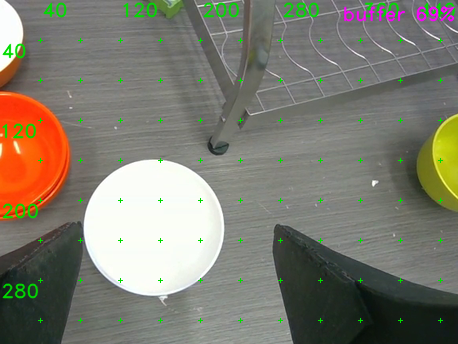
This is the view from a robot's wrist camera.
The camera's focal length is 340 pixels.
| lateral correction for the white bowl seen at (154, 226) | left |
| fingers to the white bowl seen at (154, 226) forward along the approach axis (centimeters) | 8.4 |
